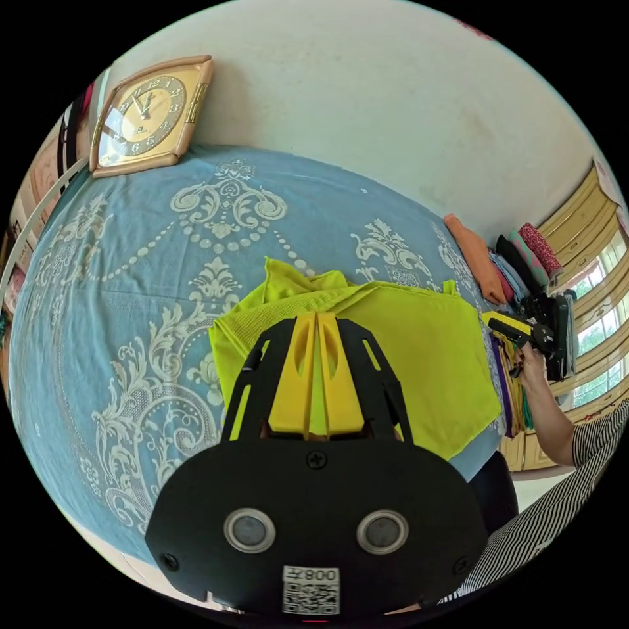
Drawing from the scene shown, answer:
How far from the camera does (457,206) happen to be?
0.76 meters

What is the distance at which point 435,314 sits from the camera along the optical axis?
0.40 meters

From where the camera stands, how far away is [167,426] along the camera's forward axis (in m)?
0.16

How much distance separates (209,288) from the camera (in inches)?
10.26

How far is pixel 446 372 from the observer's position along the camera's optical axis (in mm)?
344

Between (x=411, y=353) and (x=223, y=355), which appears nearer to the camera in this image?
(x=223, y=355)

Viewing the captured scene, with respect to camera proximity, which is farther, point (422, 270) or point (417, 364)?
point (422, 270)

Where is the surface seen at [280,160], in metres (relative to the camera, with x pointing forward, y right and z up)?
(0.487, -0.111, 0.511)

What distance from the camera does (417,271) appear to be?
47.6cm

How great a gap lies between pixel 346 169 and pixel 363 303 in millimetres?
611

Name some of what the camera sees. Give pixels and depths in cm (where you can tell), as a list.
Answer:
- sleeve (283,273): 27.7 cm
- lime green shirt (426,353): 34.6 cm
- framed clock (146,113)
- blue patterned bed sheet (129,295)

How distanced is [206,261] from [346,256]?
27.9 cm

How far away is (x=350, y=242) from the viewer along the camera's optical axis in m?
0.41

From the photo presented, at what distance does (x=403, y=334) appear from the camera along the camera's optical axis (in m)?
0.34

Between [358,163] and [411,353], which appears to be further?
[358,163]

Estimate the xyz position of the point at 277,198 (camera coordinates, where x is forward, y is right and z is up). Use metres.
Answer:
(0.398, -0.091, 0.282)

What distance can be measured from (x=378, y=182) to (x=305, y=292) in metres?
0.75

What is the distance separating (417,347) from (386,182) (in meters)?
0.75
